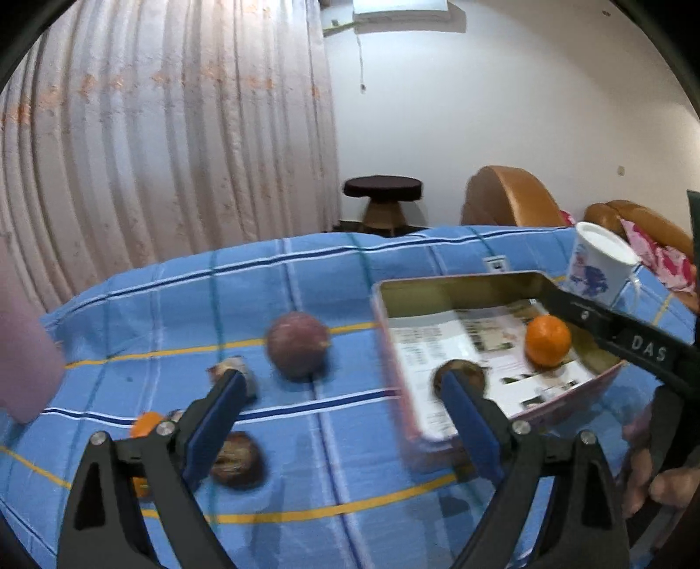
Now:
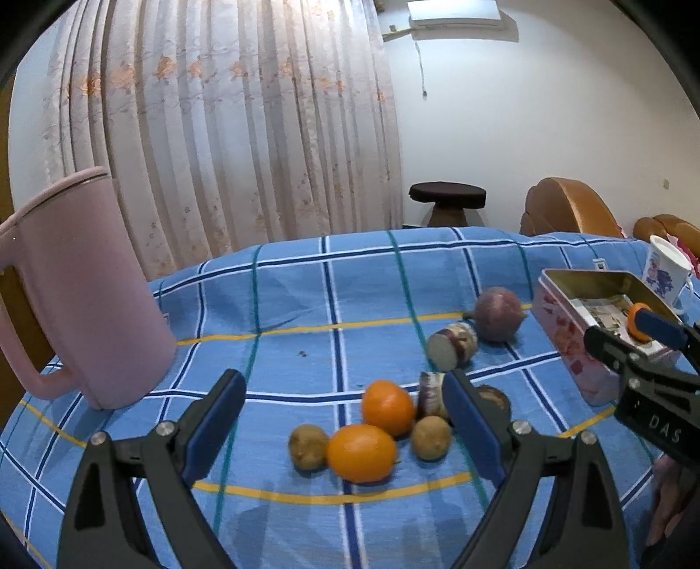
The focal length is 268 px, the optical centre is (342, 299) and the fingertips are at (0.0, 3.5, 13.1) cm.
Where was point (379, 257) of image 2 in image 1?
[197, 282]
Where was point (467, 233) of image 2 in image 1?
[298, 243]
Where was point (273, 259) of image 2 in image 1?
[119, 290]
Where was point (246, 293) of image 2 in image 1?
[102, 322]
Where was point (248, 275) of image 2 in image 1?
[102, 306]
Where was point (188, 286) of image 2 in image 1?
[71, 316]
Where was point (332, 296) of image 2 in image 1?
[155, 324]
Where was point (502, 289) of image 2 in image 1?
[296, 316]
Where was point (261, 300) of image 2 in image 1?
[111, 329]
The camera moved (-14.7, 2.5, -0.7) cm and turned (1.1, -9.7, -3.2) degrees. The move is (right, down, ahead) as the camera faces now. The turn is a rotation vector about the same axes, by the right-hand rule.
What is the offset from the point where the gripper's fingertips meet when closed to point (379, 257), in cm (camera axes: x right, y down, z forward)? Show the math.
Same point in image 1: (197, 282)
Lens distortion: too large to triangulate
Depth ~ 27.9 cm
Right of the camera ~ 4.0 cm
Down from the camera ~ -4.4 cm
Offset = (right, down, depth) - fingertips = (4.0, -4.4, 27.9) - (0.0, 3.5, 13.1) = (4.0, -7.9, 14.8) cm
Would closing now pinch that exact spot? no
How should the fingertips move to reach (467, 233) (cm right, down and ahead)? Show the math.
Same point in image 1: (298, 243)
Lens distortion: too large to triangulate
Depth ~ 28.7 cm
Right of the camera ~ 14.8 cm
Down from the camera ~ -7.9 cm
Offset = (right, down, depth) - fingertips = (14.8, -7.9, 28.7) - (0.0, 3.5, 13.1) = (14.8, -11.4, 15.6) cm
Would closing now pinch that exact spot? no
